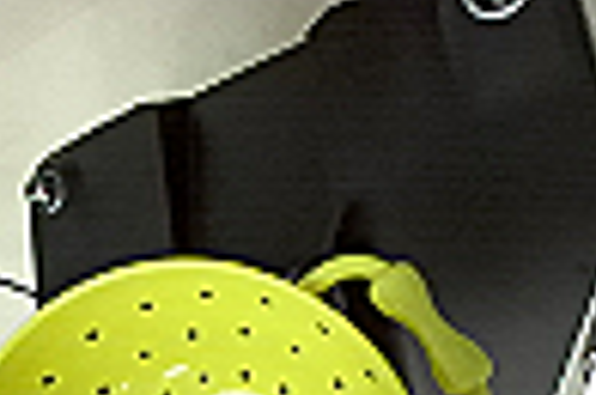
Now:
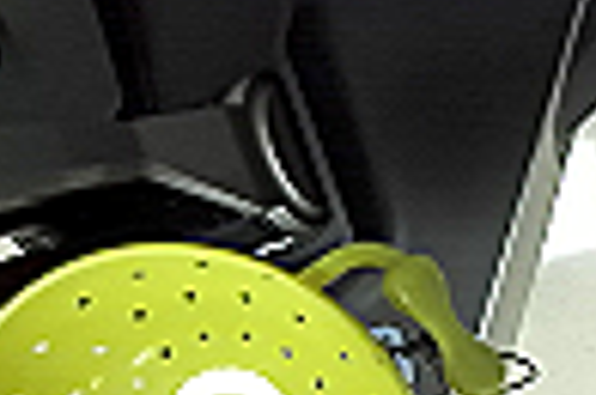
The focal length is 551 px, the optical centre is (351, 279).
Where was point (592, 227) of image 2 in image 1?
out of view
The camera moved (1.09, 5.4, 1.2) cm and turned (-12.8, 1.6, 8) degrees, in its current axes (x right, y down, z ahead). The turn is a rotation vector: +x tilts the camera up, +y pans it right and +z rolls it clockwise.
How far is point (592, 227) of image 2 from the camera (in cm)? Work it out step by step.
Match in image 1: out of view, so can't triangulate
Depth ≈ 68.0 cm
